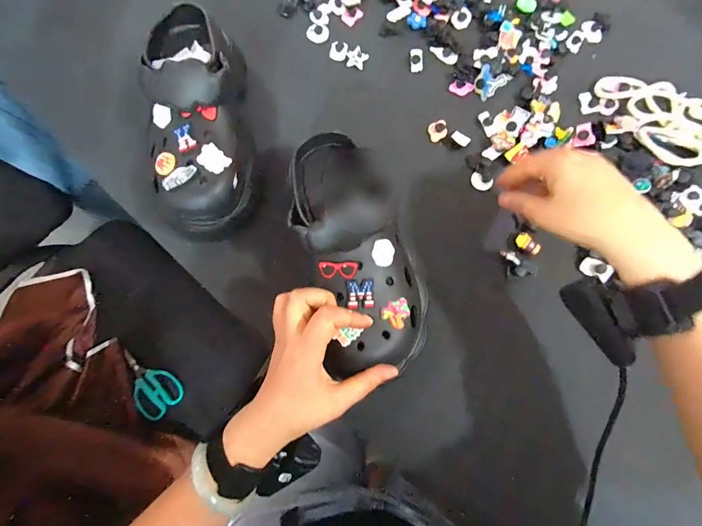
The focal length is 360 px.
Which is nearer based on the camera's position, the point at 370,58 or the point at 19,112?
the point at 370,58

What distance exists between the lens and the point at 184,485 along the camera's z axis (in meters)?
0.323

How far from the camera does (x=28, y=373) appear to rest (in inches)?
24.51

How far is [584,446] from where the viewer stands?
33.0cm

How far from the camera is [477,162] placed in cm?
41.5

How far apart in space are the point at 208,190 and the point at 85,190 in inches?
29.30

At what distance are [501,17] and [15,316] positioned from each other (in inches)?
37.81

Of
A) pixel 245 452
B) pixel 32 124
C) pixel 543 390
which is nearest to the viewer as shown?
pixel 245 452

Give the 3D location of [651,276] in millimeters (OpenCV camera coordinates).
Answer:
(200, 9, 238)

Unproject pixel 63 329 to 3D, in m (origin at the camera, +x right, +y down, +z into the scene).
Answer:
(-0.547, 0.128, 0.679)

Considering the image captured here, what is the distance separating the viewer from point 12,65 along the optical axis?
23.76 inches

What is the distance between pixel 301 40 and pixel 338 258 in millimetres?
320

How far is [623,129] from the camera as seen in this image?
1.357 ft

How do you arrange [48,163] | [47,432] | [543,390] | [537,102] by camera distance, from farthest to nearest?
[48,163]
[47,432]
[537,102]
[543,390]

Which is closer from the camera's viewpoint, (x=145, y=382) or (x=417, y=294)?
(x=417, y=294)

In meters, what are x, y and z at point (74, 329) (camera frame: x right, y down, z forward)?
(-0.534, 0.129, 0.689)

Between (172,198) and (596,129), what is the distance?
45.7cm

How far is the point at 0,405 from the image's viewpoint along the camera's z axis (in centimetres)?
57.7

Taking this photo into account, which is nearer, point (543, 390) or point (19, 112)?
point (543, 390)

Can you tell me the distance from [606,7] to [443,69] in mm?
242

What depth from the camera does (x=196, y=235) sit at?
375 mm

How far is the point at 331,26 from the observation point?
46.0 centimetres

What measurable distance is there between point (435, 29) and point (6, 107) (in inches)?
29.78
